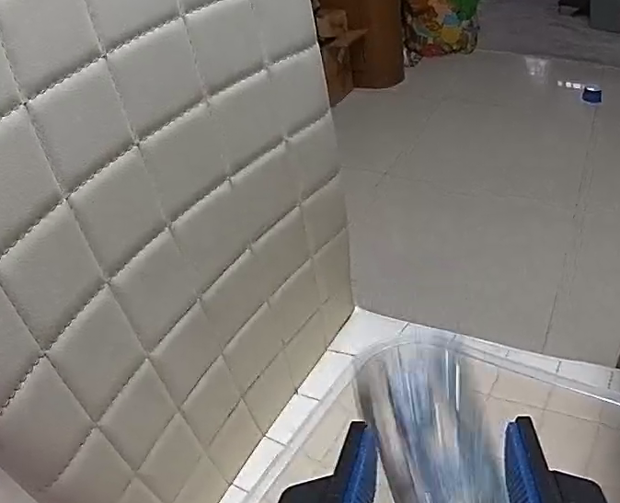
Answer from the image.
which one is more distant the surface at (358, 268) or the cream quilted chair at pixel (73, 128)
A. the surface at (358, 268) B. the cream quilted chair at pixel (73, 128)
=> A
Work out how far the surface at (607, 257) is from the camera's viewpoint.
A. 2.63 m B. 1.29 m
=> B
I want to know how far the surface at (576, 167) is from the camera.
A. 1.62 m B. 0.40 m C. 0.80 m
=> A
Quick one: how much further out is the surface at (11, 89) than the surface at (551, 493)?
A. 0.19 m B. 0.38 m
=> A
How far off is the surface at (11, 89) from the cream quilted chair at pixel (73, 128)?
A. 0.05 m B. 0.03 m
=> A
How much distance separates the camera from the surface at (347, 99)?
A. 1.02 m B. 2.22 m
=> B
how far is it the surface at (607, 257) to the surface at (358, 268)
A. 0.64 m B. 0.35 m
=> A
